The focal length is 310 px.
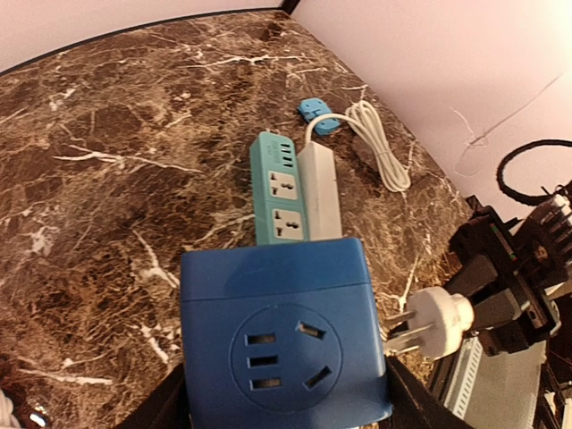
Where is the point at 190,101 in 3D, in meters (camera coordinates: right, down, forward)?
(-0.118, -0.154, 0.383)

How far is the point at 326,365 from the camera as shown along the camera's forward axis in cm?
7.6

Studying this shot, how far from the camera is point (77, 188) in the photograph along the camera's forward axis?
10.35 inches

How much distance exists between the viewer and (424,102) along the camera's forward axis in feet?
2.209

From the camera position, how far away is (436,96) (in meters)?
0.648

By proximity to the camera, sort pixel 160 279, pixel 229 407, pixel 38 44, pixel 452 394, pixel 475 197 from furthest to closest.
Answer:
pixel 475 197, pixel 452 394, pixel 38 44, pixel 160 279, pixel 229 407

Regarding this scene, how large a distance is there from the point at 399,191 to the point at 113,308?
1.571 feet

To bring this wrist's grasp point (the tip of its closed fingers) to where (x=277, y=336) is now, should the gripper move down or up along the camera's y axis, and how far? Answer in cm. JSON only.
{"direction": "up", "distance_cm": 2.1}

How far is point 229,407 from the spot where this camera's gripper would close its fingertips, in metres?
0.028

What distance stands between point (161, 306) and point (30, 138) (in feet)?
0.766

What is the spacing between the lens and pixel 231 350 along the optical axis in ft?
0.250

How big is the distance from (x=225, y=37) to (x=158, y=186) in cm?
34.5

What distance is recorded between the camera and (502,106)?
0.557 metres

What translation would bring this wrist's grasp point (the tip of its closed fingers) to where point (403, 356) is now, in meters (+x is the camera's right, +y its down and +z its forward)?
(0.168, 0.137, 0.272)

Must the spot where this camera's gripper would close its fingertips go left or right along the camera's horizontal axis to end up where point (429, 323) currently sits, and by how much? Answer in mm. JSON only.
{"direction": "right", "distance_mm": 65}

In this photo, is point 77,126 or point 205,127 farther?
point 205,127

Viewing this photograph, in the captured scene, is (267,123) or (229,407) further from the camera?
(267,123)

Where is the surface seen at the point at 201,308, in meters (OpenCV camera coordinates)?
(-0.021, 0.026, 0.080)

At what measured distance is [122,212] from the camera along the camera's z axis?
0.278 meters

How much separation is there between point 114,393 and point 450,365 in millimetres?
468

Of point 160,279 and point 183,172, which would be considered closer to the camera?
point 160,279

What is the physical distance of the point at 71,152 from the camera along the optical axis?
10.76 inches

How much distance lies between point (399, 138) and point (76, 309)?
645 mm

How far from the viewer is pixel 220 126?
0.388 meters

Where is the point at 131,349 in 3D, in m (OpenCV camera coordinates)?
(-0.128, 0.117, 0.229)

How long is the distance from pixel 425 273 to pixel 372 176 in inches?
7.34

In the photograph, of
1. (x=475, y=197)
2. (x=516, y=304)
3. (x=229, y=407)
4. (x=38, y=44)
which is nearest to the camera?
(x=229, y=407)
